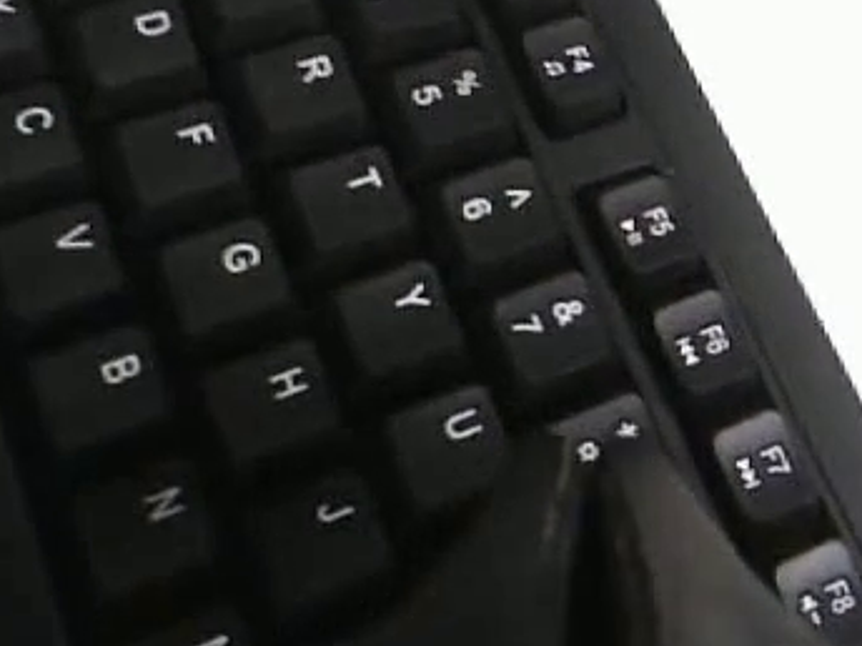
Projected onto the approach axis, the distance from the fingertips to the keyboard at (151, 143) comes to 6.4 centimetres.
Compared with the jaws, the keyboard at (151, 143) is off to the left.
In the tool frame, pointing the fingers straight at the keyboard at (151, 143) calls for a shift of 5.8 centimetres left and 2.7 centimetres up.
